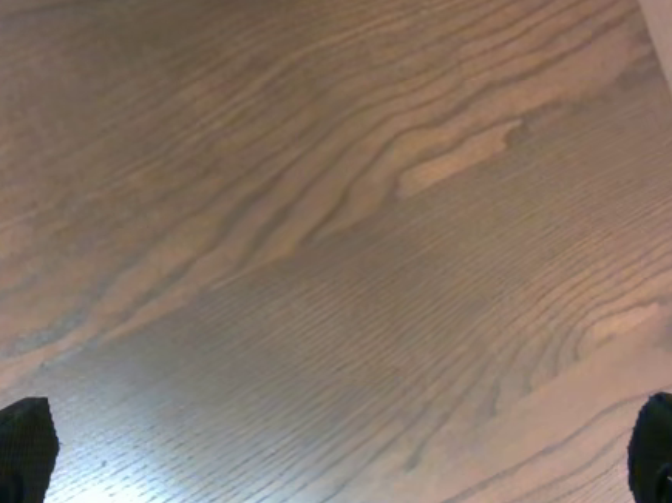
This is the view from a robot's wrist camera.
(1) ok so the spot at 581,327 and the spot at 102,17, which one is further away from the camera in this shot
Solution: The spot at 581,327.
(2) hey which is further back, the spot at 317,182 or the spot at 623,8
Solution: The spot at 623,8.
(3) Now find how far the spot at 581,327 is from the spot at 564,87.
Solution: 194 mm.
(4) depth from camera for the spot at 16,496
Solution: 79 mm.
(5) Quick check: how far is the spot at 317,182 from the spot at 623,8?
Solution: 312 mm.
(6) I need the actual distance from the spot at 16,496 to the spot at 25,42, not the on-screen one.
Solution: 291 mm.
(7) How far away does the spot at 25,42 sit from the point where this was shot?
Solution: 280 mm.
